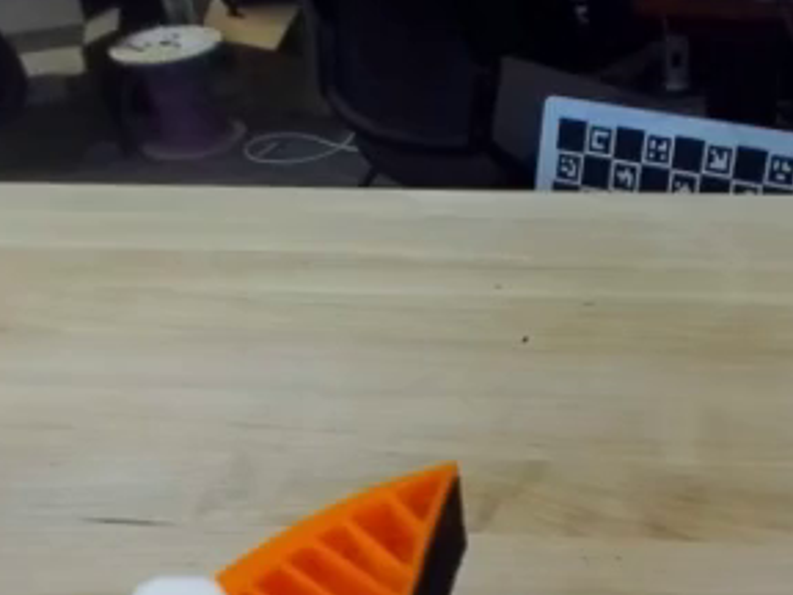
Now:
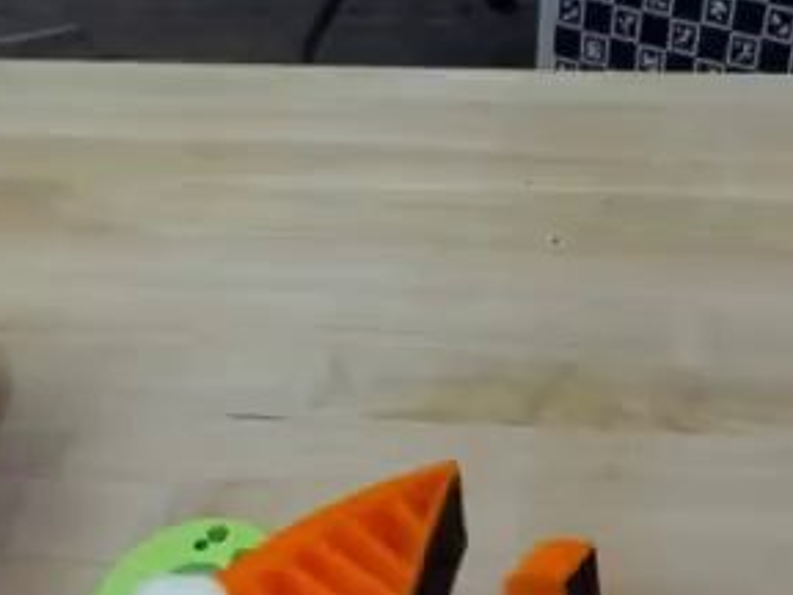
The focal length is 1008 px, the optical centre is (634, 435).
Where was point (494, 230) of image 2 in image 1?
[452, 330]
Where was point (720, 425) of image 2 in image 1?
[724, 533]
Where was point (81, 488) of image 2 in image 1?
out of view
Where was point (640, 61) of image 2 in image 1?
hidden
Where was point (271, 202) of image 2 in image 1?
[196, 304]
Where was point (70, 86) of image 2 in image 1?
out of view
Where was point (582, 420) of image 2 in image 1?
[546, 526]
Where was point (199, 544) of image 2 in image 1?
out of view
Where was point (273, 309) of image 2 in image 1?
[175, 407]
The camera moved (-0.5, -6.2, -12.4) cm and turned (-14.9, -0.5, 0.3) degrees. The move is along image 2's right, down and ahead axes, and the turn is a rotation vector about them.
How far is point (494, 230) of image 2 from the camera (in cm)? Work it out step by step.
Match in image 1: (452, 330)
Lens distortion: small
Corrected for the turn = (452, 330) rotated by (14.9, 0.5, -0.3) degrees = (448, 53)
Disparity in y = 53 - 230 = -177 px
Pixels from centre = 53 - 435 = -382 px
Depth = (focal length × move down - pixels from centre × move ahead) / disparity = (1008 × (-6.2) - (-382) × (-12.4)) / (-177) = (-6249.6 - 4736.8) / (-177) = -10986.4 / (-177) = 62.1 cm
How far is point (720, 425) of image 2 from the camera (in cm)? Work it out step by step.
Match in image 1: (724, 533)
Lens distortion: small
Corrected for the turn = (724, 533) rotated by (14.9, 0.5, -0.3) degrees = (734, 269)
Disparity in y = 269 - 425 = -156 px
Pixels from centre = 269 - 435 = -166 px
Depth = (focal length × move down - pixels from centre × move ahead) / disparity = (1008 × (-6.2) - (-166) × (-12.4)) / (-156) = (-6249.6 - 2058.4) / (-156) = -8308 / (-156) = 53.3 cm
